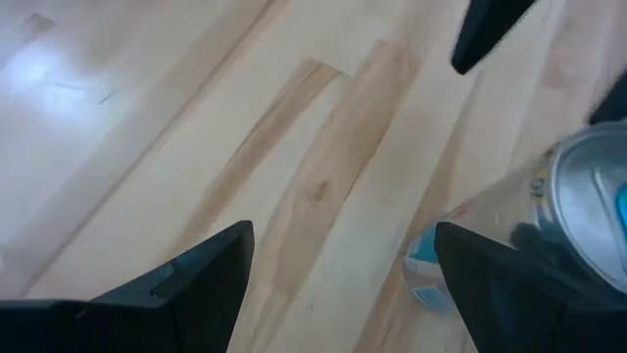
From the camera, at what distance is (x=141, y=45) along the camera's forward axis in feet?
0.848

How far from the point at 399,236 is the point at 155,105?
8.00 inches

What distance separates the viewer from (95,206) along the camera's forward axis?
212 mm

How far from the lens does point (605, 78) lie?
266 millimetres

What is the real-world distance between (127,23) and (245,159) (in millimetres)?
165

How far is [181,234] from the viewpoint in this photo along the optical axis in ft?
0.681

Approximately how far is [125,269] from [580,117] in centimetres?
35.2

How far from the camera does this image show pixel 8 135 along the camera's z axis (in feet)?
0.742

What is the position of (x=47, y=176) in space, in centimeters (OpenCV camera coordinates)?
(-18.6, -0.3, 21.7)

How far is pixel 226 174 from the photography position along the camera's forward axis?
0.731 feet

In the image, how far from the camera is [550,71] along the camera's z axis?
0.267m

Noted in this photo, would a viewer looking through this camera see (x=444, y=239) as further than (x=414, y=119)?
No

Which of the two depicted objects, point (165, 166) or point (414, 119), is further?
point (414, 119)

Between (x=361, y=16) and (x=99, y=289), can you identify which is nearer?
(x=99, y=289)

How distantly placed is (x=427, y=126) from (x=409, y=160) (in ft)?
0.107

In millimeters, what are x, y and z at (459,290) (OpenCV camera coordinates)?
(41, 32, 91)

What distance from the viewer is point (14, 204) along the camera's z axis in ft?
0.689
